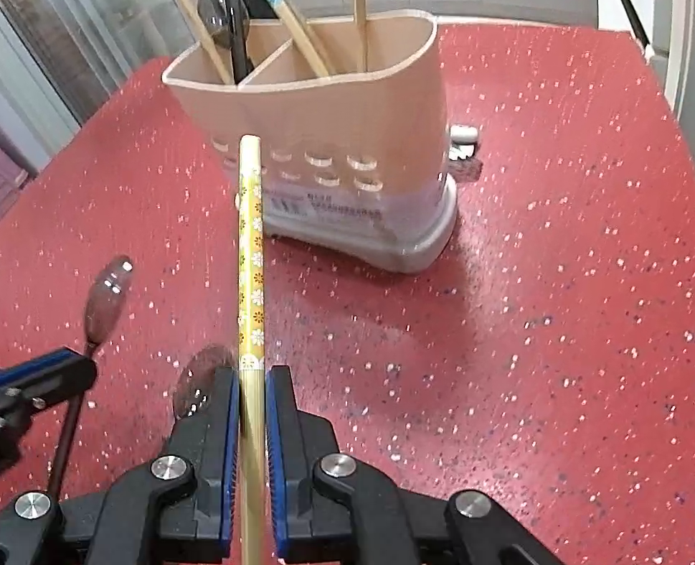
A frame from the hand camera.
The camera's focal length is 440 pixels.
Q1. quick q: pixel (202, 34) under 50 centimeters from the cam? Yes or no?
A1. yes

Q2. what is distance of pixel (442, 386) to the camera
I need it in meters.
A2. It's 0.225 meters away.

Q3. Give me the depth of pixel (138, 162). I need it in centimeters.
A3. I'd say 43.8 centimeters.

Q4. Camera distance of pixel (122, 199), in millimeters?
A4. 400 millimeters.

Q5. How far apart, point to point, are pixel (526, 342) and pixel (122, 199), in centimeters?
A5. That's roughly 38.6 centimeters.

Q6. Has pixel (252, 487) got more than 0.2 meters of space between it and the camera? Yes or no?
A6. no

